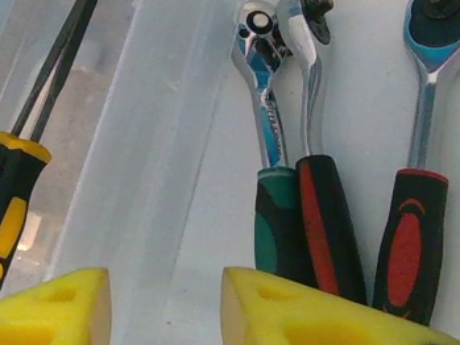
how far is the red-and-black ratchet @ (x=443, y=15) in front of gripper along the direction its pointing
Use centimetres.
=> 13.4 cm forward.
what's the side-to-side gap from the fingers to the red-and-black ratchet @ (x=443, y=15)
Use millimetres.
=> Just about 113 mm right.
